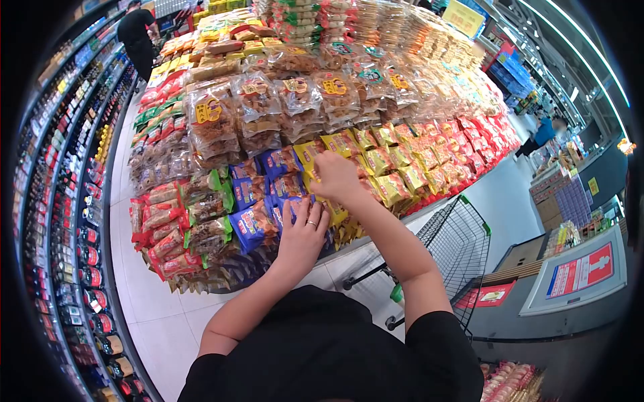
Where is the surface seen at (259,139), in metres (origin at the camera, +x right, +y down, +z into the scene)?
(-0.164, -0.145, 0.468)

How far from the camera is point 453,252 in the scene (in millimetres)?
1218

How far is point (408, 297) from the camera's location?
0.344m

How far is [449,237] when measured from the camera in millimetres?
1245

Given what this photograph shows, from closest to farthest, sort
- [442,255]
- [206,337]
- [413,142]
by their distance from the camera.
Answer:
[206,337]
[413,142]
[442,255]

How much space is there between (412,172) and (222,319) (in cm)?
58.2

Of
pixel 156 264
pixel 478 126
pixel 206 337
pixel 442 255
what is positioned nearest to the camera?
pixel 206 337

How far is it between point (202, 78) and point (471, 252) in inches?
63.46

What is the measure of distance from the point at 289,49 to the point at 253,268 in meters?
0.616

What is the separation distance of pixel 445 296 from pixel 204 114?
0.580 metres

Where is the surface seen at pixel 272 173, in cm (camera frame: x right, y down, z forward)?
(-12.5, -5.9, 45.7)

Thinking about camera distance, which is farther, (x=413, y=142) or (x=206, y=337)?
(x=413, y=142)

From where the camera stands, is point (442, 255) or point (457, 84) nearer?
point (457, 84)

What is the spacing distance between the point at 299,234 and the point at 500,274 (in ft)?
6.010

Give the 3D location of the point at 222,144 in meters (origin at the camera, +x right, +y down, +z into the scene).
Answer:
(-0.236, -0.122, 0.407)

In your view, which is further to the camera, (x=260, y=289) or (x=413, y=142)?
(x=413, y=142)

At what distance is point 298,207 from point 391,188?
24.1 cm

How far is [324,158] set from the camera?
1.380ft

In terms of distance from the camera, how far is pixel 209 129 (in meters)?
0.339

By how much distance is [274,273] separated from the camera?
346 mm

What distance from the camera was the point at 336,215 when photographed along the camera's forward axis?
1.472 feet

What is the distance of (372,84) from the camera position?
469mm

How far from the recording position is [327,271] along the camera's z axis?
1499 millimetres
